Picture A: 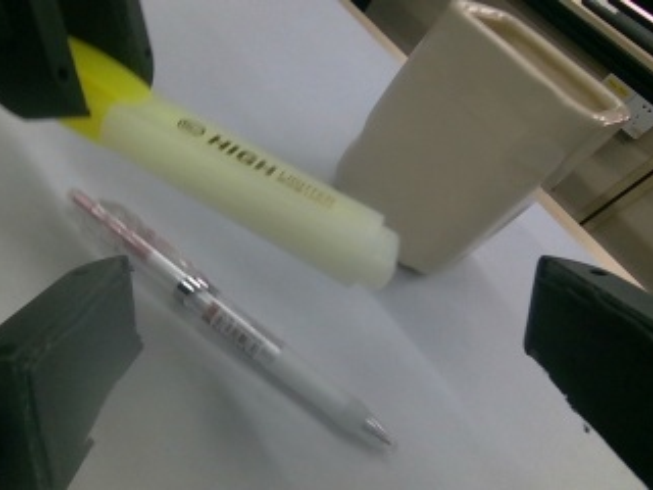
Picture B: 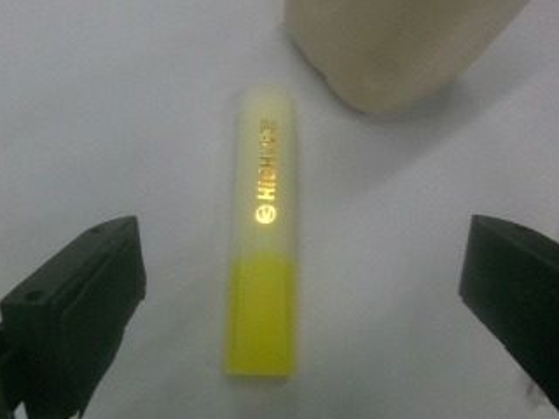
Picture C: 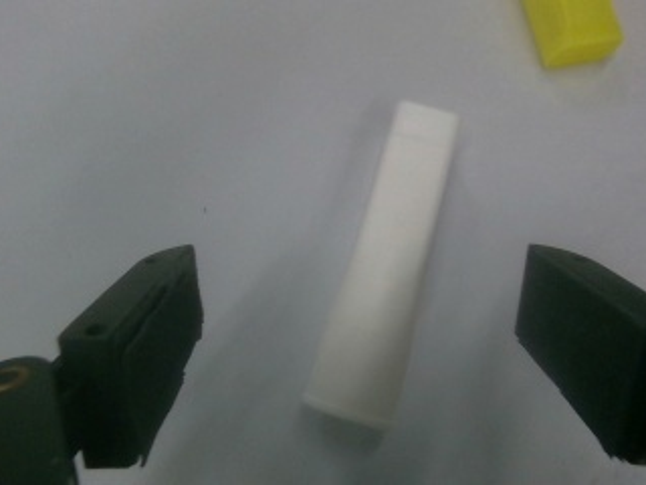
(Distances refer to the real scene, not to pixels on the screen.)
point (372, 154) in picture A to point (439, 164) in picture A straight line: 3.6 cm
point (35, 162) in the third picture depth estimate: 14.8 cm
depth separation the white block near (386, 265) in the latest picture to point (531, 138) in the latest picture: 3.1 cm
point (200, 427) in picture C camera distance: 12.9 cm
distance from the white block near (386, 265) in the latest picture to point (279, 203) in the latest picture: 4.5 cm
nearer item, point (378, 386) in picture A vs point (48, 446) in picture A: point (48, 446) in picture A
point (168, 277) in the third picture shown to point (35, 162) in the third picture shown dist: 10.2 cm
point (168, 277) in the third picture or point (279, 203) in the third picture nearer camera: point (168, 277) in the third picture
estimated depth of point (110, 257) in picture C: 14.0 cm
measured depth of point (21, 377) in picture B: 5.9 cm
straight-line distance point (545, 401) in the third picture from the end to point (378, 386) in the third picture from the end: 10.1 cm
